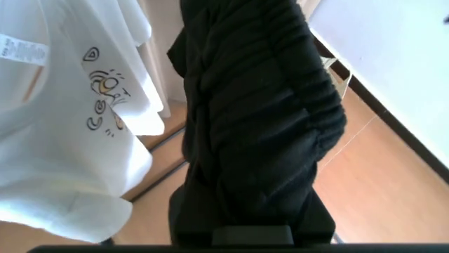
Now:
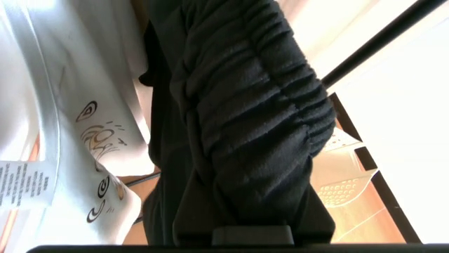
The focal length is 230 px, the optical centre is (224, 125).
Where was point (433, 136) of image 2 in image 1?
[398, 32]
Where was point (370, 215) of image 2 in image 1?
[363, 124]
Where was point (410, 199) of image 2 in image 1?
[393, 98]
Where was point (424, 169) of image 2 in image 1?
[398, 67]
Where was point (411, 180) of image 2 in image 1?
[390, 81]
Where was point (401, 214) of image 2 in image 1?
[390, 115]
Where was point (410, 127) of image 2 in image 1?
[377, 32]
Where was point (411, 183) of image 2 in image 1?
[391, 84]
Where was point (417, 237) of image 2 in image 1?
[407, 130]
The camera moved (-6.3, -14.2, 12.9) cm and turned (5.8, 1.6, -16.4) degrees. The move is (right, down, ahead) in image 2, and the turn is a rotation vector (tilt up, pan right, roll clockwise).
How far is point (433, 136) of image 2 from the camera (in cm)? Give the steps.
Same point in image 1: (398, 32)
Lens distortion: small
With the camera's turn undone = (398, 32) rotated by (-5.8, -1.6, 16.4) degrees = (399, 108)
Parallax in x = 399 - 433 = -34 px
Pixels from centre = 399 - 224 = 175 px
Depth = (focal length · move right - pixels from centre · move ahead) / parallax = (230 · (-6.3) - 175 · 12.9) / (-34) = (-1449 - 2257.5) / (-34) = -3706.5 / (-34) = 109.0 cm
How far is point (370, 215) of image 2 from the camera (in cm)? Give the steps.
Same point in image 1: (363, 124)
Lens distortion: small
With the camera's turn undone = (363, 124) rotated by (-5.8, -1.6, 16.4) degrees = (348, 185)
Parallax in y = 185 - 215 = -30 px
Pixels from centre = 185 - 125 = 60 px
Depth = (focal length · move down - pixels from centre · move ahead) / parallax = (230 · (-14.2) - 60 · 12.9) / (-30) = (-3266 - 774) / (-30) = -4040 / (-30) = 134.7 cm
